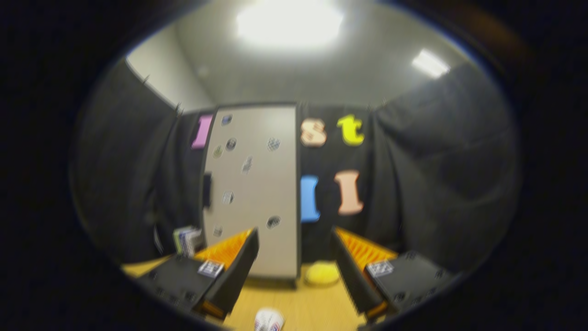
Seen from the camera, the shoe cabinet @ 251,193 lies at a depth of 0.491 meters.
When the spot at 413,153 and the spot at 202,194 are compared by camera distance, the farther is the spot at 413,153.
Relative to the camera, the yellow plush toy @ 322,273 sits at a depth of 0.450 meters.
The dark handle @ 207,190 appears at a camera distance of 0.465 meters.
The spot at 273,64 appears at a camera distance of 1.725 meters.
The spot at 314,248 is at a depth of 0.873 meters.
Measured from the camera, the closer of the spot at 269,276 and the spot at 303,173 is the spot at 269,276.
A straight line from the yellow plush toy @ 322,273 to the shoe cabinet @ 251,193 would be 0.450 meters long.
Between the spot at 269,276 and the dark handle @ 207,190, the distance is 0.424 meters.
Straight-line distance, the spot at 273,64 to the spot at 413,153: 2.275 meters.
